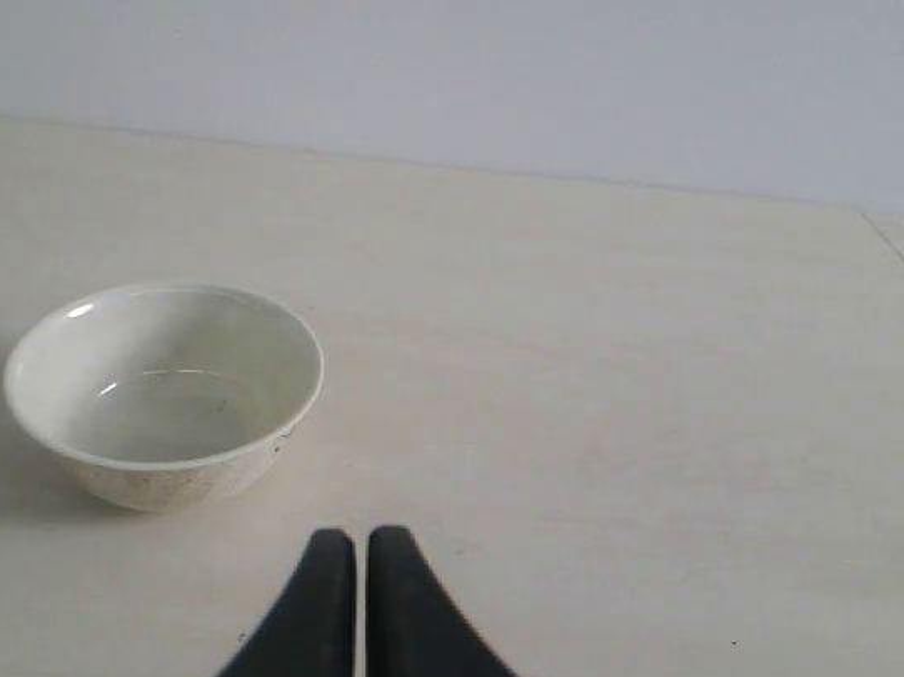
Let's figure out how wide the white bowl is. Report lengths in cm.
11.8 cm
